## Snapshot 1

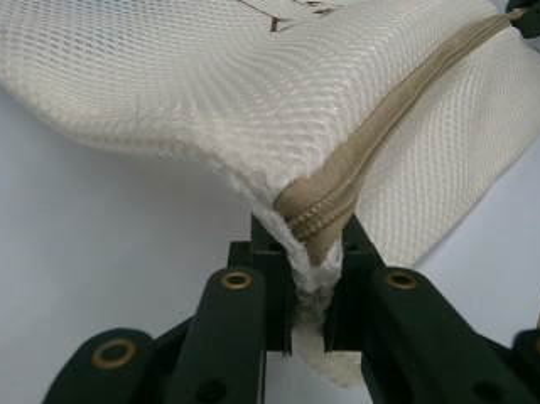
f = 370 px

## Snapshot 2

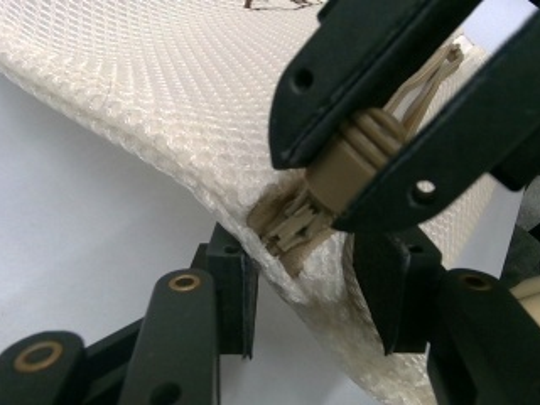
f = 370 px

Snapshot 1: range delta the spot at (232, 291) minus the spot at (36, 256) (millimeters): -61
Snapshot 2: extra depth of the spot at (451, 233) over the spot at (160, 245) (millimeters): 60
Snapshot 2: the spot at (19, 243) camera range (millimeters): 104
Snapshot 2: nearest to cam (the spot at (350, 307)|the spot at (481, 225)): spot at (350, 307)
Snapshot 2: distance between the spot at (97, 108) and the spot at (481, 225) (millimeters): 200
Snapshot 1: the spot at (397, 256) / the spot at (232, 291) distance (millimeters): 112
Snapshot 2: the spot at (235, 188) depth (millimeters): 77
